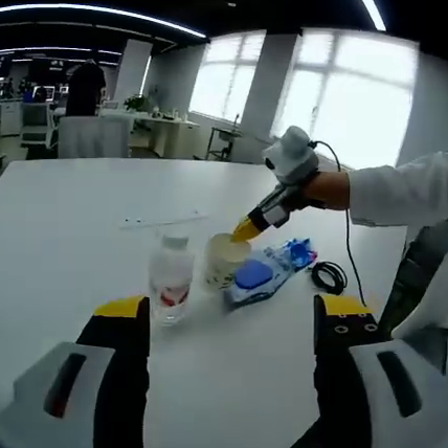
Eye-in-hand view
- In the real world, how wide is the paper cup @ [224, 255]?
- around 5.3cm
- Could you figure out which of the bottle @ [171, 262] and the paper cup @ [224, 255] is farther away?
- the paper cup
